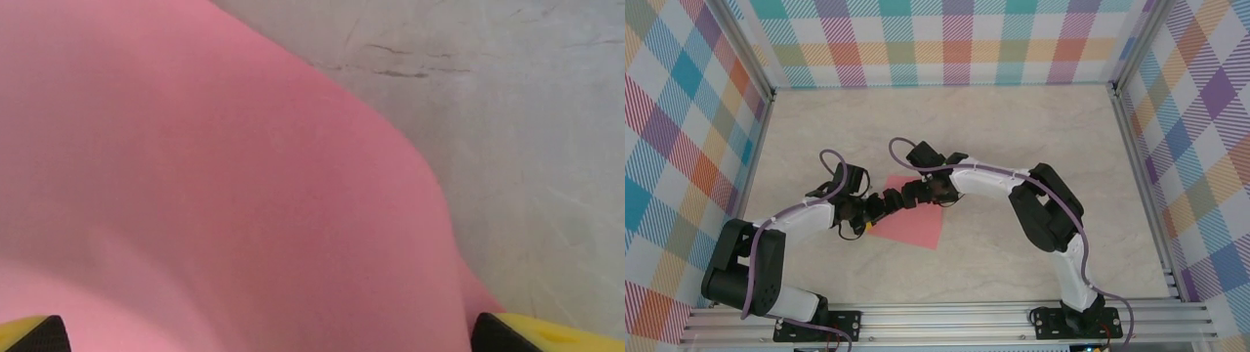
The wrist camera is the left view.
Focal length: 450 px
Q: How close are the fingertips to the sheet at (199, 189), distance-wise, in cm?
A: 3.5
